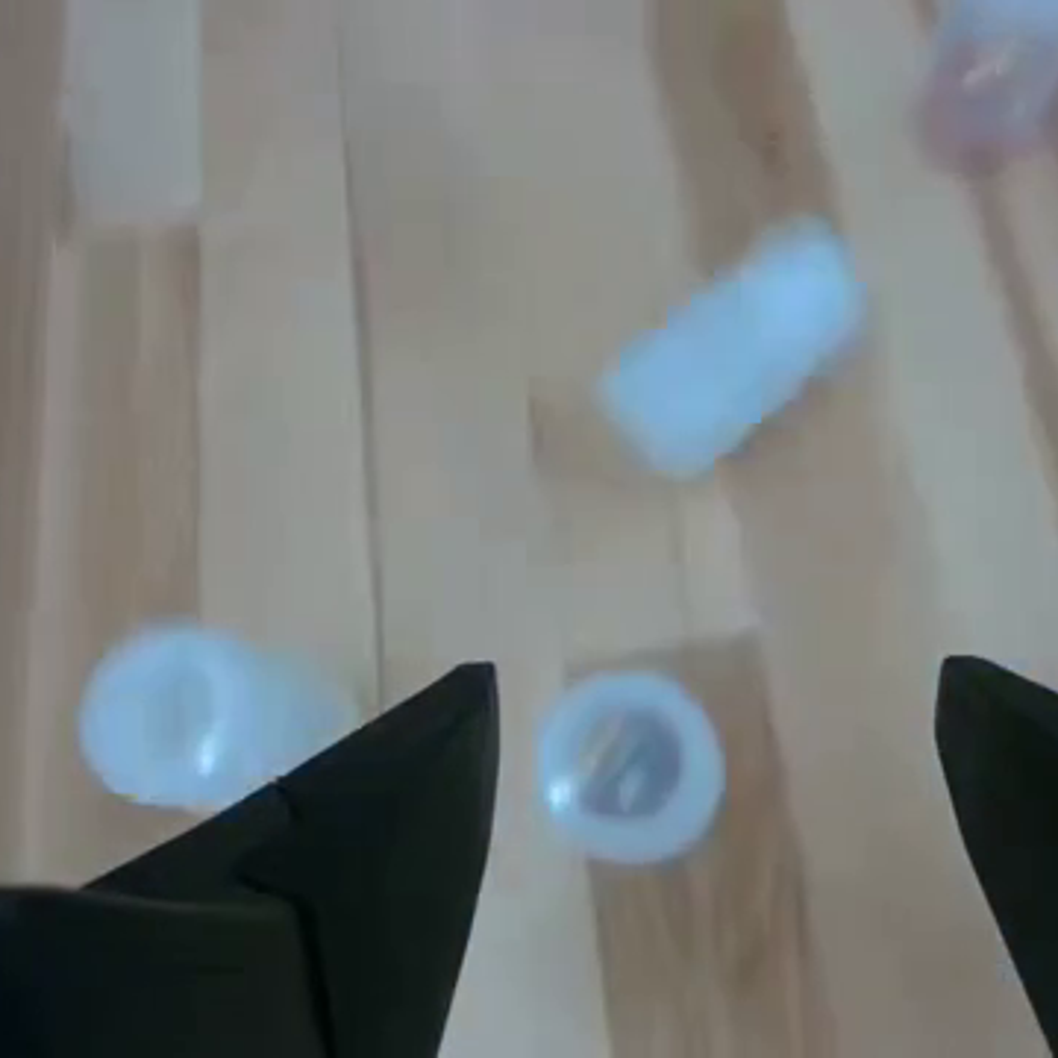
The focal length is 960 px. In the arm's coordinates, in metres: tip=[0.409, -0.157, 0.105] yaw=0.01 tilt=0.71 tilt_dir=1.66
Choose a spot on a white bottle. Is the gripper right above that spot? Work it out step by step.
White bottle: at (204, 715)
Spot straight below the gripper: (713, 761)
Gap right in the picture ≈ -0.088 m
Gap up in the picture ≈ 0.009 m
Picture right, in the arm's axes = (cos(yaw), sin(yaw)) = (cos(0.01), sin(0.01)) = (1.000, 0.010)
Picture up, in the arm's axes = (-sin(yaw), cos(yaw)) = (-0.010, 1.000)
Move = gap right × picture right + gap up × picture up = -0.088 × (1.000, 0.010) + 0.009 × (-0.010, 1.000) = (-0.088, 0.008) m
Target = tip + move = (0.409, -0.157) + (-0.088, 0.008) = (0.321, -0.149) m
Length of the move = √((-0.088)² + 0.008²) = 0.088 m
Lined up (within 0.02 m)? 0.088 ≥ 0.02, so no
